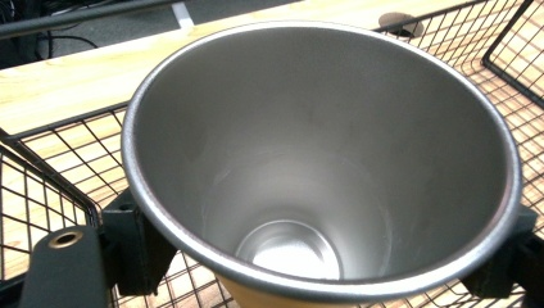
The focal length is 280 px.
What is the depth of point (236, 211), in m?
0.124
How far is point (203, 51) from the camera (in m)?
0.075
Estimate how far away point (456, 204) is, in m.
0.062
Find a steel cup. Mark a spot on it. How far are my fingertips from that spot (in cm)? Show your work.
Where the fingertips would meet: at (295, 172), depth ≈ 11.4 cm
Steel cup: at (321, 159), depth ≈ 11.6 cm
Ahead = object depth - fingertip depth = 11.6 - 11.4 = 0.2 cm
Right of the fingertips ≈ 1.1 cm
Down from the fingertips ≈ -0.5 cm
Total distance = sqrt(ahead^2 + right^2 + down^2) = sqrt(0.2^2 + 1.1^2 + (-0.5)^2) = 1.2 cm
